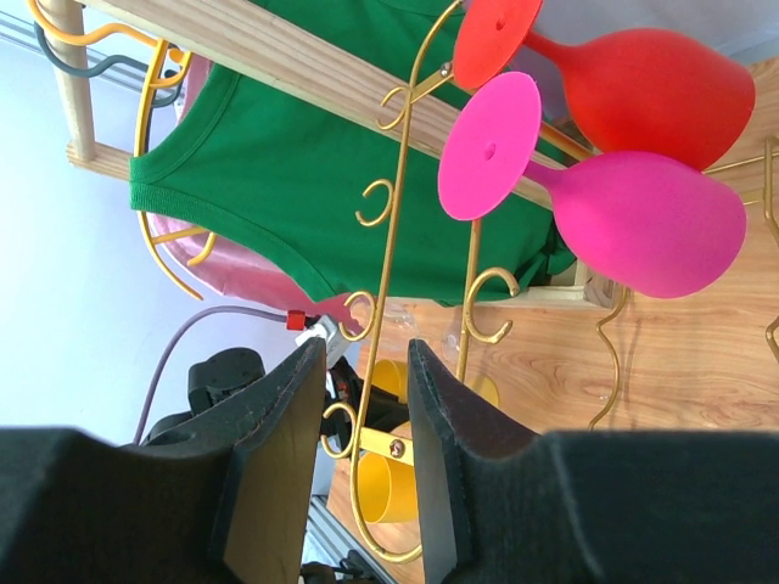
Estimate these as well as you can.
How far should you strafe to line up with the curled hook located at column 469, row 303? Tell me briefly. Best guess: 4.7 cm to the right.
In the approach direction, what's the distance between the fingertips and the curled hook located at column 469, row 303? Tell me briefly. 6.2 cm from the fingertips.
